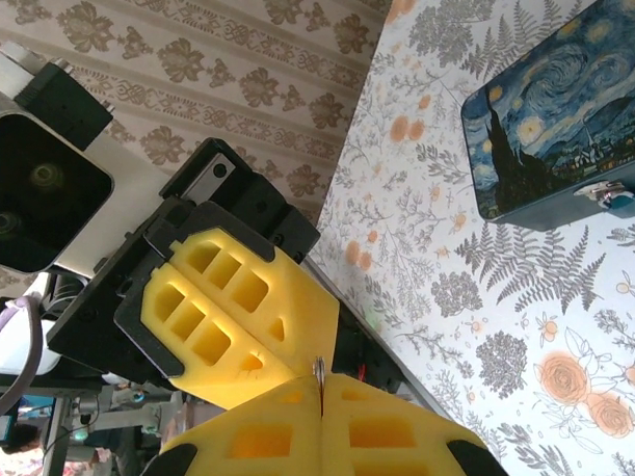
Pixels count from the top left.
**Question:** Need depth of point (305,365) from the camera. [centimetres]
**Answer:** Roughly 11.7 cm.

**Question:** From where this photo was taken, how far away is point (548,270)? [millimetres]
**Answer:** Roughly 369 mm.

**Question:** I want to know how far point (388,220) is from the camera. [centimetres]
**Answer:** Roughly 58.6 cm.

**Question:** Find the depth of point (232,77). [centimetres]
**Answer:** Roughly 68.8 cm.

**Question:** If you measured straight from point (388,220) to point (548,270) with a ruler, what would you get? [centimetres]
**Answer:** Roughly 24.9 cm.

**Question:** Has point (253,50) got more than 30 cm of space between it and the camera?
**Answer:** Yes.

